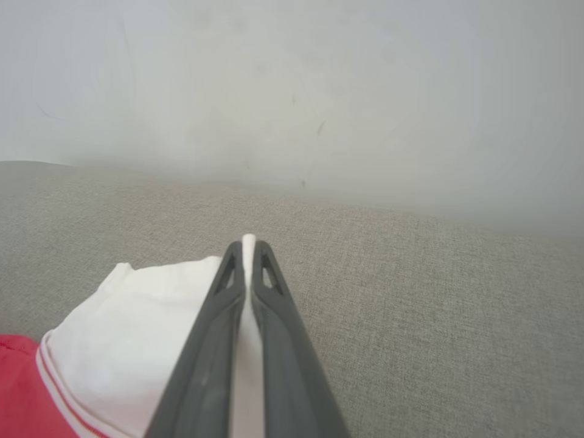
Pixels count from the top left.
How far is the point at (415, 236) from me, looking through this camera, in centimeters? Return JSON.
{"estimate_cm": 18.1}
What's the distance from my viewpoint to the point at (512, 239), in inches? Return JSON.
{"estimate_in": 7.1}
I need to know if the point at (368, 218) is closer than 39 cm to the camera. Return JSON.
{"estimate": true}
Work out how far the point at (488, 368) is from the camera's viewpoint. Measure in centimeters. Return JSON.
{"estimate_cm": 13.4}
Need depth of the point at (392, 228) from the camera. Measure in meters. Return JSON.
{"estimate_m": 0.185}
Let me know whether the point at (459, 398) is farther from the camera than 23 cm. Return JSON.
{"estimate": false}
